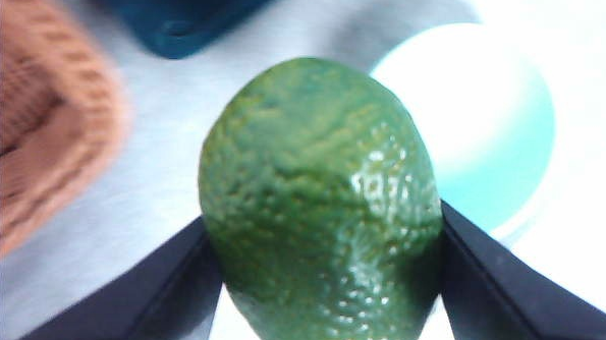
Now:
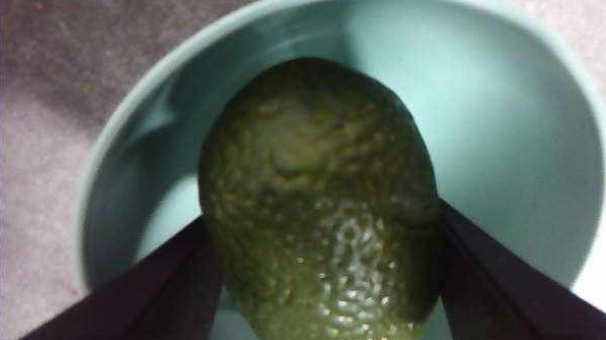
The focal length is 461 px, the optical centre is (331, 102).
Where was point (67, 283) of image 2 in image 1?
hidden
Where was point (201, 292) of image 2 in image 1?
on the gripper
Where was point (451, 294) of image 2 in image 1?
on the gripper
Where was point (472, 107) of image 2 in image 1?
[495, 121]
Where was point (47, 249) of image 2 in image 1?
hidden
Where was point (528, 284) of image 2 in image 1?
on the gripper
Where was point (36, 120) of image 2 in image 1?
hidden
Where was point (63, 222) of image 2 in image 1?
hidden
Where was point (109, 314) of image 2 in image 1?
on the gripper
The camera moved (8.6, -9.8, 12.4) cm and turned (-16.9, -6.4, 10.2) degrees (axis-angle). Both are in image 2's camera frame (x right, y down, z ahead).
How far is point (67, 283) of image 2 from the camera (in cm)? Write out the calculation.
Same point in image 1: hidden, so can't triangulate
Depth by eye ≈ 15.9 cm
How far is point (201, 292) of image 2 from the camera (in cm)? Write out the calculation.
Same point in image 1: it moves with the camera, so can't triangulate
Depth by eye ≈ 9.7 cm
